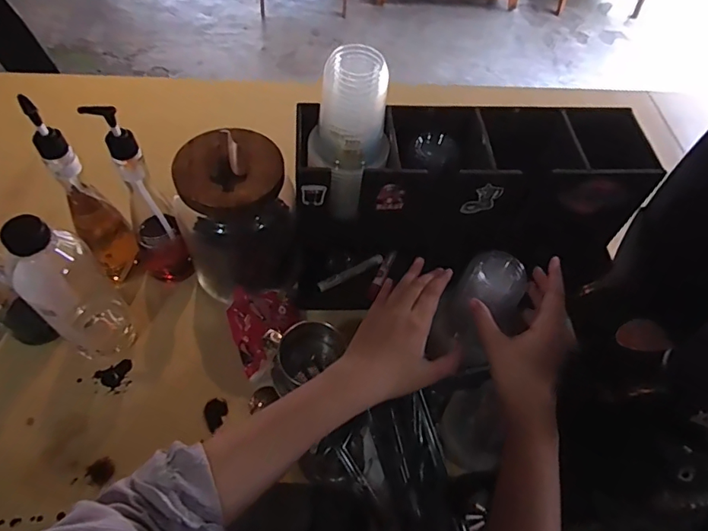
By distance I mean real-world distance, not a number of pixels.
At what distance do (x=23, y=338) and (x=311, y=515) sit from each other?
416 mm

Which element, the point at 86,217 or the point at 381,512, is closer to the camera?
the point at 381,512

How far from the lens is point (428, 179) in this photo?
595 mm

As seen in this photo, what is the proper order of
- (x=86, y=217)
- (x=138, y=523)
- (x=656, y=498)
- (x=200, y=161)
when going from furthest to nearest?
1. (x=86, y=217)
2. (x=200, y=161)
3. (x=656, y=498)
4. (x=138, y=523)

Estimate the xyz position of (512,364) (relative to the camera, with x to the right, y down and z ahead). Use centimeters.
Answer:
(14.7, 9.1, 45.5)

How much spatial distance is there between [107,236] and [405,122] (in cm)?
41.5

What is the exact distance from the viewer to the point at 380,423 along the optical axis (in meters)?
0.586

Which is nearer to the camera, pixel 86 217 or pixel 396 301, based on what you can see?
pixel 396 301

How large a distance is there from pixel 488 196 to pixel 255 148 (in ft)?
0.902

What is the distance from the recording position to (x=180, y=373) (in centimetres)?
62.9

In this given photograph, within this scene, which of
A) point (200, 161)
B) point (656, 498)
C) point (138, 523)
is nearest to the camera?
point (138, 523)

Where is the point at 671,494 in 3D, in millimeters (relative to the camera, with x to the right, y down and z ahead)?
(265, 192, 416)

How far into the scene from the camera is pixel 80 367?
0.615 m

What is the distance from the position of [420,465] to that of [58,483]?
0.415 meters

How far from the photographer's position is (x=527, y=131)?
23.65 inches

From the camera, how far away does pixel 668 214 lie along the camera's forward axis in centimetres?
54.9

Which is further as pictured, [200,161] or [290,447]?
[200,161]

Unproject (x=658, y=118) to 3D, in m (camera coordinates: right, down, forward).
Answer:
(0.615, -0.298, 1.011)

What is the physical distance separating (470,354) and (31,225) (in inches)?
19.18

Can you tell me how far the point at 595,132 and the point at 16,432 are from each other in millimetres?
777

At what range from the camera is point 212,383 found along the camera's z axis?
623 mm

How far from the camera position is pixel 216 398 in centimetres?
61.5

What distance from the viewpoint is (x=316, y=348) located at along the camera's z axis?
0.551 m
